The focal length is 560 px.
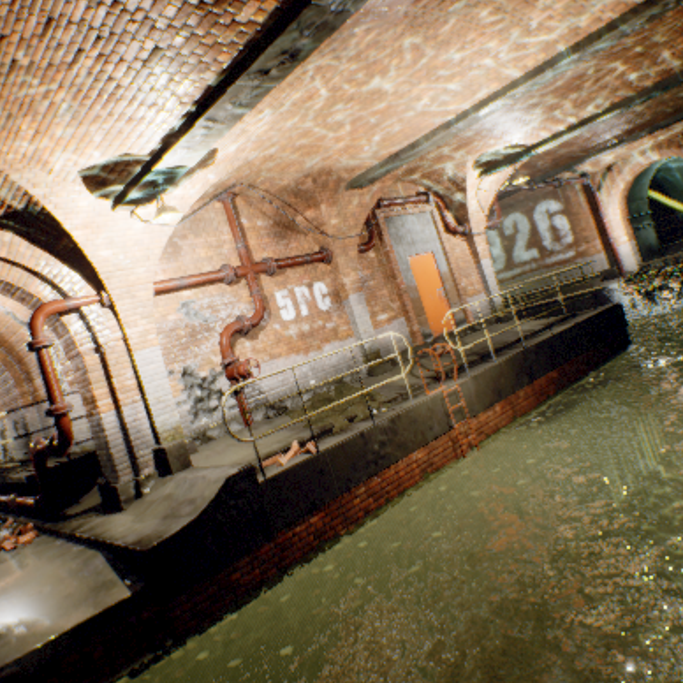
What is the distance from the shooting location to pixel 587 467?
43.5ft

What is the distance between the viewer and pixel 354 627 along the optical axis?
815 cm

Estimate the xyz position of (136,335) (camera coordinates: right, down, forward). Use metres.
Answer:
(-3.32, -0.12, 8.84)

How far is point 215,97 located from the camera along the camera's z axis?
5743 millimetres

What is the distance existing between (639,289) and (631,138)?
18.4 feet

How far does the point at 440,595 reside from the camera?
9.40 metres

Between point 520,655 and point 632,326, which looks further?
point 632,326

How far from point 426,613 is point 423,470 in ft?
7.05

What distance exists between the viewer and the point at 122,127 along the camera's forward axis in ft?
20.2

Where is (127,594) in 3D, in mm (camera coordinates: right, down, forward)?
(-2426, 2826, 6325)

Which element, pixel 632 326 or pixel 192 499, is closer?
pixel 192 499

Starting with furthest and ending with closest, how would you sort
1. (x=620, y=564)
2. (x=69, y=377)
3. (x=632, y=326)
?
(x=632, y=326) → (x=620, y=564) → (x=69, y=377)

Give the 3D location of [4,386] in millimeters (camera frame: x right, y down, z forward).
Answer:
(-9423, 1225, 15136)

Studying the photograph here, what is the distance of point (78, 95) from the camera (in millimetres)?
5442

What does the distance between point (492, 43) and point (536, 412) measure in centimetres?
757

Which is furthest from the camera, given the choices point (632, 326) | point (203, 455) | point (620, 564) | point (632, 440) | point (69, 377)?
point (632, 326)

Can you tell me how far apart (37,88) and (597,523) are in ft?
43.6

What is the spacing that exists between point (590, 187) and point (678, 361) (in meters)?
7.21

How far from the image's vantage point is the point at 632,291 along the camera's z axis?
66.5 ft

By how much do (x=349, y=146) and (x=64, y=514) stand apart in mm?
8291

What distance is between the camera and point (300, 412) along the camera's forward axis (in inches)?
405

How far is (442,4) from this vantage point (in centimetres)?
627

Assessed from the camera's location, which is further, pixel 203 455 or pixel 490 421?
pixel 490 421
